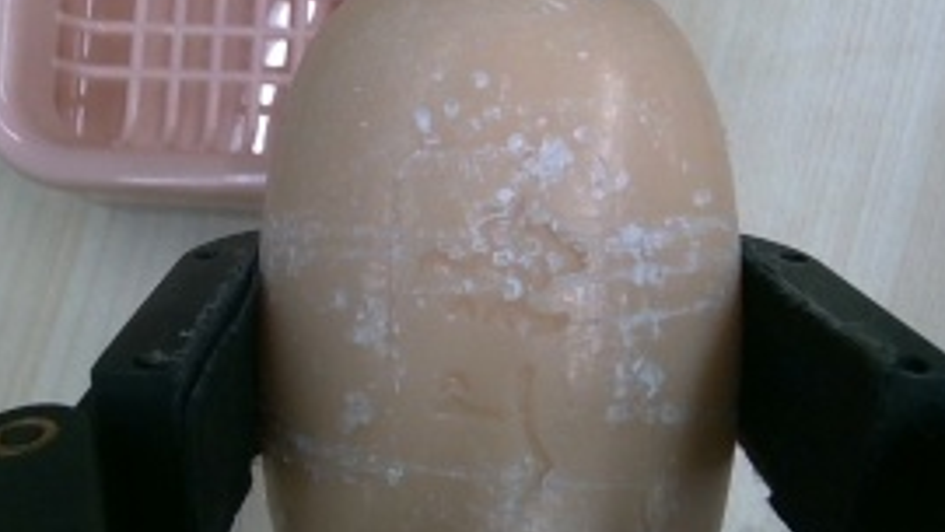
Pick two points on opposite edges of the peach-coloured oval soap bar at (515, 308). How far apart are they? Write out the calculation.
True span ≈ 5.1 cm
Edges: (267, 308), (736, 308)
Apparent span = 736 - 267 = 469 px
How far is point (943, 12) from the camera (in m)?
0.170
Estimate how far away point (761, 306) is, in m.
0.084
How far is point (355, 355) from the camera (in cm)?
7.5
